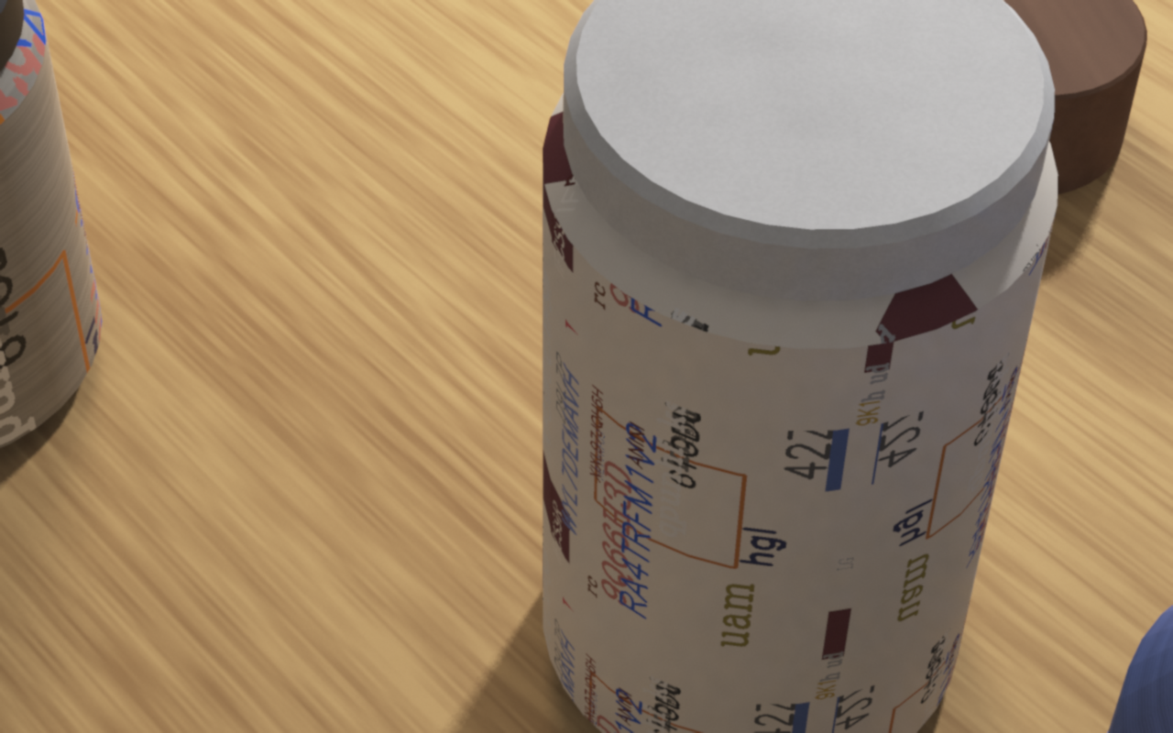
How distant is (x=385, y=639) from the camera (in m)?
0.48

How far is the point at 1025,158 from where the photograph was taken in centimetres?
35.9

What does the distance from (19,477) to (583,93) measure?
19.6 cm

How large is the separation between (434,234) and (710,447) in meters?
0.19

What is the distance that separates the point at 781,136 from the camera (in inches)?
14.18

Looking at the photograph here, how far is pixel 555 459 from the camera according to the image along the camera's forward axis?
42.0 cm

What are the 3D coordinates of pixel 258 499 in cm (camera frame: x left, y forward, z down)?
(7.0, 50.3, 2.8)

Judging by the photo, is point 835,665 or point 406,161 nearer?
point 835,665

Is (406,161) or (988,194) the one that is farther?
(406,161)

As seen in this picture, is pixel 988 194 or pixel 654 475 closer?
pixel 988 194

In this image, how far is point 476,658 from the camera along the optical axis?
475mm

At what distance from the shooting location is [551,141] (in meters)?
0.39

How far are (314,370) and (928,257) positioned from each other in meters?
0.21

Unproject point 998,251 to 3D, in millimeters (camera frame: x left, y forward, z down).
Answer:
(-64, 367, -18)

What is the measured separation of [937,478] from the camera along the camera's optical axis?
1.286 feet

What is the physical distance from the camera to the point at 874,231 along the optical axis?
34.7cm

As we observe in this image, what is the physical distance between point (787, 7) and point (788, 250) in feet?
0.17
